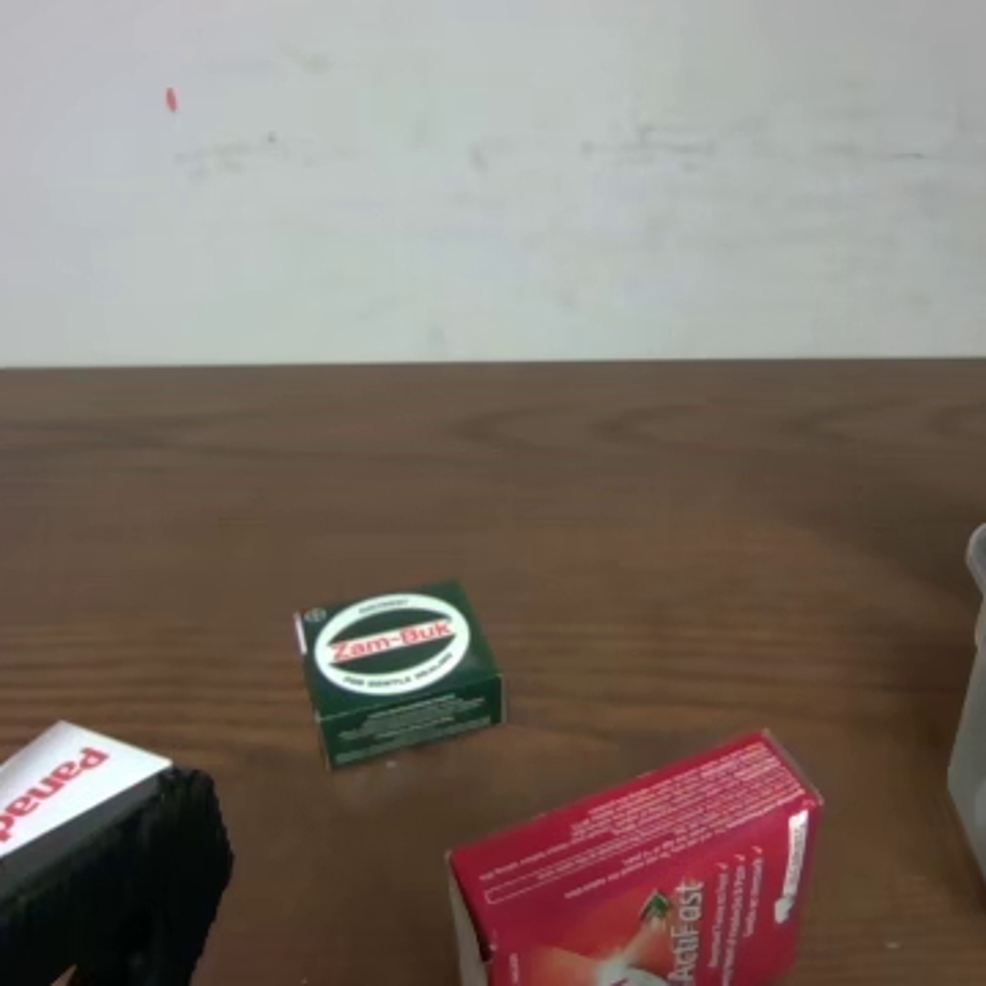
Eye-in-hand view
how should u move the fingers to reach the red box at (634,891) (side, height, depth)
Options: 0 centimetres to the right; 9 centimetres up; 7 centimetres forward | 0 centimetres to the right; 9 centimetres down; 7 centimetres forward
0 centimetres to the right; 9 centimetres down; 7 centimetres forward
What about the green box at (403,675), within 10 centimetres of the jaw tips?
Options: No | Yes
No
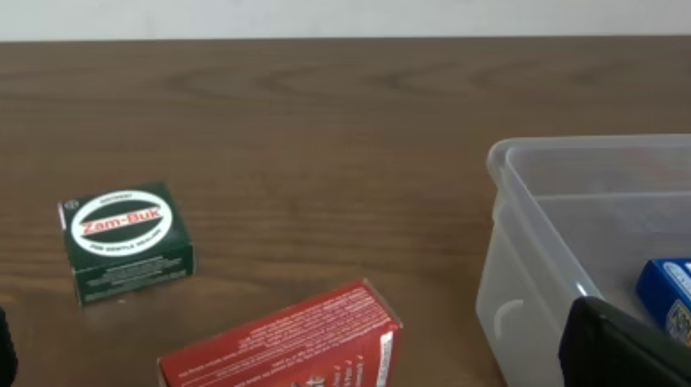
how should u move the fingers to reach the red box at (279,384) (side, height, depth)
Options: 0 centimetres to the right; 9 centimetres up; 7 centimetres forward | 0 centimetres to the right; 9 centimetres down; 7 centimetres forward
0 centimetres to the right; 9 centimetres down; 7 centimetres forward
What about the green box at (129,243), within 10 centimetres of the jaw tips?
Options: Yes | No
No
